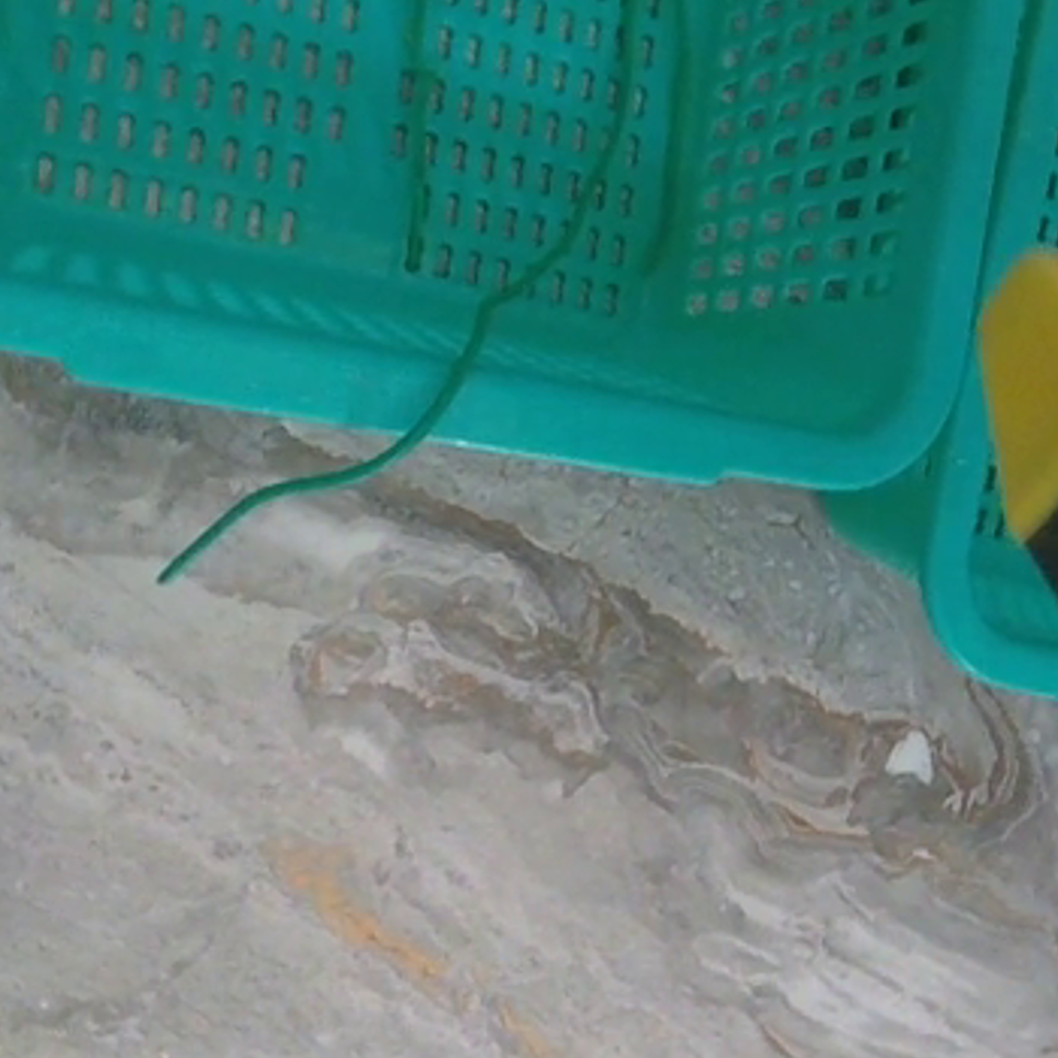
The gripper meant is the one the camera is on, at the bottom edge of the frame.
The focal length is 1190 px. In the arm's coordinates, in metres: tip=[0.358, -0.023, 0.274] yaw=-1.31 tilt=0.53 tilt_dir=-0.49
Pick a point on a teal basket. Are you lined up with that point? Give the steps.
Teal basket: at (77, 116)
Spot straight below the gripper: (213, 671)
Offset right in the image ≈ -0.032 m
Offset up in the image ≈ 0.147 m
Image right, in the arm's axes = (cos(yaw), sin(yaw)) = (cos(-1.31), sin(-1.31)) = (0.258, -0.966)
Image up, in the arm's axes = (-sin(yaw), cos(yaw)) = (0.966, 0.258)
Move = offset right × image right + offset up × image up = -0.032 × (0.258, -0.966) + 0.147 × (0.966, 0.258) = (0.134, 0.069) m
Goal = tip + move = (0.358, -0.023) + (0.134, 0.069) = (0.492, 0.046) m
Length of the move = √(0.134² + 0.069²) = 0.151 m
Lined up (within 0.02 m)? 0.151 ≥ 0.02, so no
